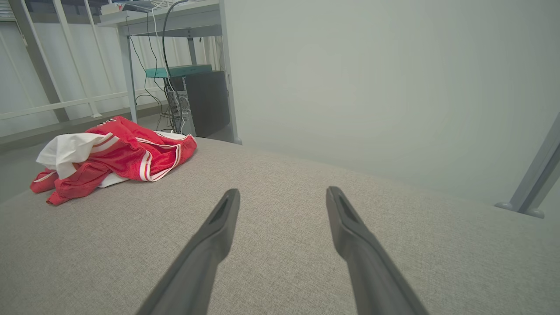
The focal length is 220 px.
Between the garment at (113, 153) and point (82, 106), how far is it? Give it in cm. No need to be exact. 201
Find which of point (58, 223) and the garment at (113, 153) lies farther from the camera. garment at (113, 153)
How far is point (271, 243) from me, looking through this camera? Give it in cm. No need to be exact. 26
What's the distance from my viewpoint to point (278, 300)? Give it in cm. No need to be exact. 20
Pick the nearer of point (52, 22) and point (126, 175). point (126, 175)
